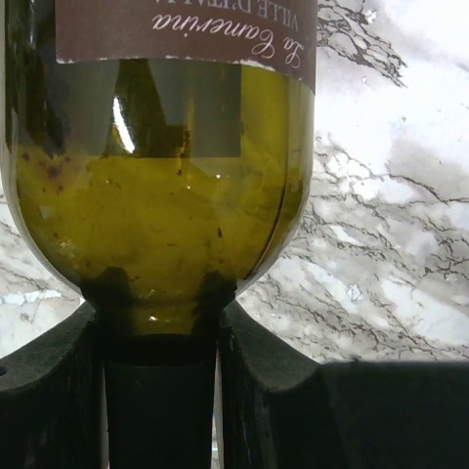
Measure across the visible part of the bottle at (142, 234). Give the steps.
Real size ≈ 6.2 cm
Edge pixels: (22, 234), (291, 234)
Size in the image = 291 − 22 = 269 px
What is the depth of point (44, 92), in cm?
8.0
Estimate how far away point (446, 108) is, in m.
0.22
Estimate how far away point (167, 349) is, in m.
0.10
